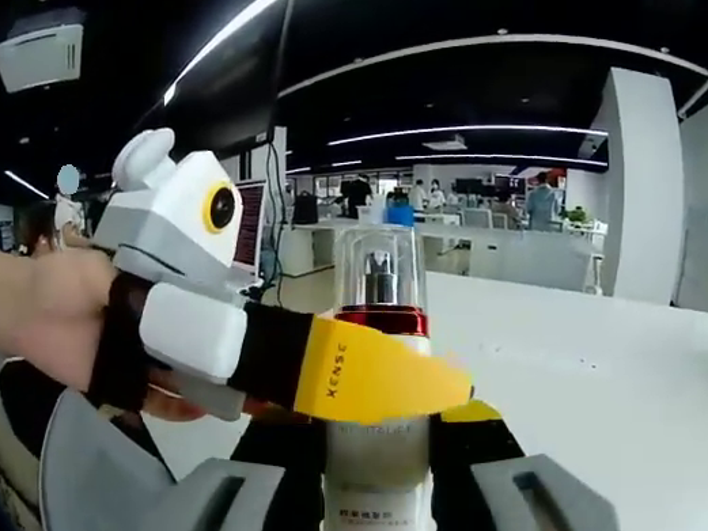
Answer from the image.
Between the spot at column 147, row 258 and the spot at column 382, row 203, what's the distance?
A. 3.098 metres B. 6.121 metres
A
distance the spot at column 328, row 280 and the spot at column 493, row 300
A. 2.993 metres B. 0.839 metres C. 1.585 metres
A
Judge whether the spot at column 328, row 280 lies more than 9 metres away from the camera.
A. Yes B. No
B
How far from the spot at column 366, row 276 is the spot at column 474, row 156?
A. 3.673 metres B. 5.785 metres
B
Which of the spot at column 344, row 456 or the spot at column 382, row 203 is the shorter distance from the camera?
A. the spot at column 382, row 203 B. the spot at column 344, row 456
B
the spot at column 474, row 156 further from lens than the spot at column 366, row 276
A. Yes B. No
A
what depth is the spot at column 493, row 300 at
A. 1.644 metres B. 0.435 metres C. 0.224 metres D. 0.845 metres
D
